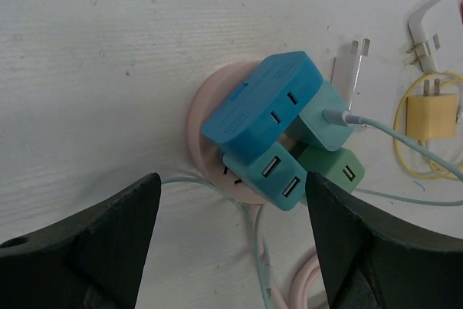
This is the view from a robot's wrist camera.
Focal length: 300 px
### How far must the end effector move forward until its tips are level with the green block seen at 339,166 (cm)?
1.9 centimeters

### Give me the fingertip distance to the blue block seen at 264,103.
a) 3.9 centimeters
b) 1.9 centimeters
a

### how far forward must the claw go to be level with the pink round socket seen at 217,87
a) 30.7 centimeters
b) 14.8 centimeters
c) 63.9 centimeters
d) 7.1 centimeters
d

### What advance is still needed to bring the fingertips level with the white plug seen at 435,25?
a) 77.9 centimeters
b) 17.7 centimeters
c) 8.4 centimeters
d) 37.1 centimeters
b

### is the white plug seen at 435,25 more right than the gripper fingers
a) Yes
b) No
a

